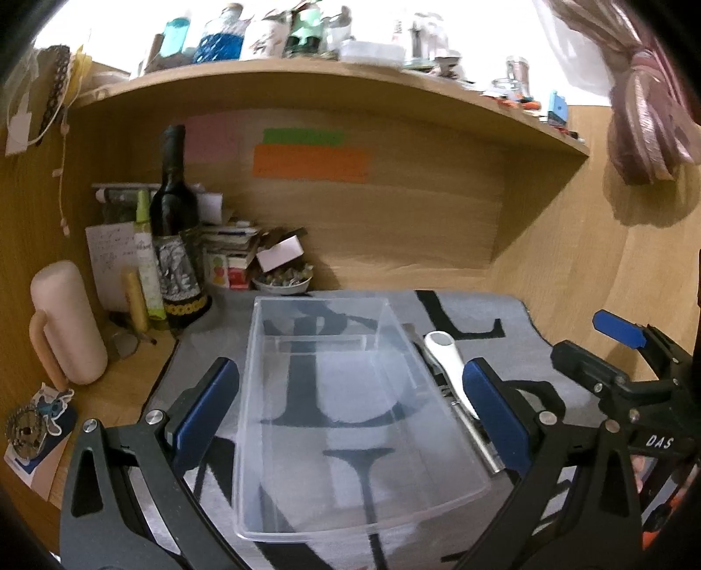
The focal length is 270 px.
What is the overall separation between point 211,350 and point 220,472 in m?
0.172

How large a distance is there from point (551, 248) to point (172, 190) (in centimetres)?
59.8

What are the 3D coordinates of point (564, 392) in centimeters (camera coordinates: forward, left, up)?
(27.9, -31.6, -16.1)

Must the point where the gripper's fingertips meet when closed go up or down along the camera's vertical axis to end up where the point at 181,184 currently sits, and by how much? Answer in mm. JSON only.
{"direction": "up", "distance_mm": 157}

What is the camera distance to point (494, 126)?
1.038ft

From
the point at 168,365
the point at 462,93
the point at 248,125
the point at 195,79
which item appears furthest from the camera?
the point at 248,125

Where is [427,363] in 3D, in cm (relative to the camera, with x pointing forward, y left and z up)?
(34.5, -10.5, -10.9)

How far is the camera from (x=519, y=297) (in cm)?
47.9

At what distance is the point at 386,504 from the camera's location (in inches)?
6.67

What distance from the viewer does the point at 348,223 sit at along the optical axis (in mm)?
499

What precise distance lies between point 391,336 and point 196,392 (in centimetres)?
25.2

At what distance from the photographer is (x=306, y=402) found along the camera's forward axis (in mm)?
267

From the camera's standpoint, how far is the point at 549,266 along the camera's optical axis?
396 mm

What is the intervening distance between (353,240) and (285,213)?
139mm

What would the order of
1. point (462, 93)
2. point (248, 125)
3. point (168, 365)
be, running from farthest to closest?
1. point (248, 125)
2. point (168, 365)
3. point (462, 93)

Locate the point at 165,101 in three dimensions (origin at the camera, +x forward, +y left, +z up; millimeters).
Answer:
(240, 257, 252)

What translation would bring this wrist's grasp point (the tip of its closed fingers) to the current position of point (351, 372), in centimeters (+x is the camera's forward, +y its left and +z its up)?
(18.7, -0.1, -7.4)

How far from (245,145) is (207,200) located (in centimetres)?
15.0

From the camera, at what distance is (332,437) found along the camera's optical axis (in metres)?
0.231

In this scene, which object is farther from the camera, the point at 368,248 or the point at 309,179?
the point at 368,248

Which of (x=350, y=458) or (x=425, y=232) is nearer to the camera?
(x=350, y=458)

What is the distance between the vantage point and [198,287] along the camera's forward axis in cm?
31.8

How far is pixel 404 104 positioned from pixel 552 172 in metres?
0.307

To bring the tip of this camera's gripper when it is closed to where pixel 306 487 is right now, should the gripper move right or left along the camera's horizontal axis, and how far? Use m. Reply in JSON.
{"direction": "left", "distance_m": 0.037}

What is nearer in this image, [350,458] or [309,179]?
[350,458]

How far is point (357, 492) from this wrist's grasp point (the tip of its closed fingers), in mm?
151

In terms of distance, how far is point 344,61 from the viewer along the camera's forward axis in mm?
194
